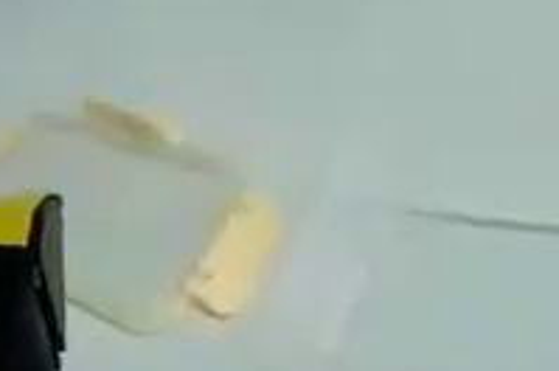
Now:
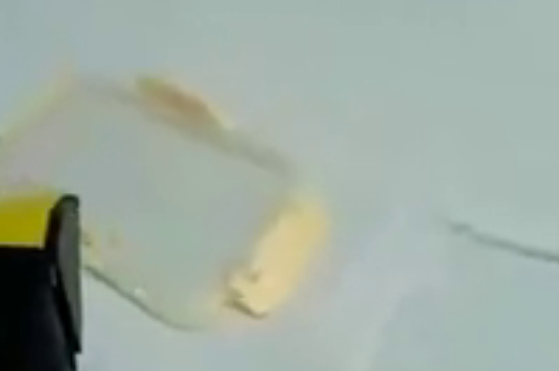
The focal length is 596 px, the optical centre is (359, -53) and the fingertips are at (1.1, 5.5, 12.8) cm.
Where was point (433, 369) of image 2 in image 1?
[400, 346]
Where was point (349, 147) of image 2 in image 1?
[293, 147]
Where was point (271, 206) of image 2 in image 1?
[220, 210]
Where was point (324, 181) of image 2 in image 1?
[272, 179]
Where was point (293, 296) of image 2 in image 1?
[252, 292]
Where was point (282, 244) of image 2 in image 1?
[234, 243]
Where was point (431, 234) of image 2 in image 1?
[381, 218]
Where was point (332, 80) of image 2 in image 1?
[273, 87]
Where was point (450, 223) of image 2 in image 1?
[400, 206]
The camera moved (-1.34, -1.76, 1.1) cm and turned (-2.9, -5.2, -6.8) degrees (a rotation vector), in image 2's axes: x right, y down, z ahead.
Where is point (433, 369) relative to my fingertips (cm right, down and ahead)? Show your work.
Match in image 1: (400, 346)
Lens distortion: too large to triangulate
Depth ~ 18.7 cm
Right of the camera ~ 2.9 cm
Down from the camera ~ 16.4 cm
Offset = (right, down, depth) - fingertips = (2.9, 16.4, 18.7) - (1.1, 5.5, 12.8) = (1.8, 10.9, 5.9) cm
Would the fingertips close on that exact spot? no
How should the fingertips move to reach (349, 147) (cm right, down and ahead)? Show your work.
Match in image 1: (293, 147)
Lens distortion: small
Corrected for the turn = (293, 147) rotated by (2.9, 5.2, 6.8) degrees = (327, 107)
Parallax in y = 107 - 147 = -40 px
Pixels from centre = 107 - (-53) = 160 px
Depth = (focal length * move down - pixels from centre * move ahead) / parallax = (596 * (-1.76) - 160 * 1.1) / (-40) = (-1048.96 - 176) / (-40) = -1224.96 / (-40) = 30.6 cm
Right of the camera ~ -0.5 cm
Down from the camera ~ 10.7 cm
Offset = (right, down, depth) - fingertips = (-0.5, 10.7, 30.6) - (1.1, 5.5, 12.8) = (-1.6, 5.2, 17.8) cm
Would the fingertips close on that exact spot? no
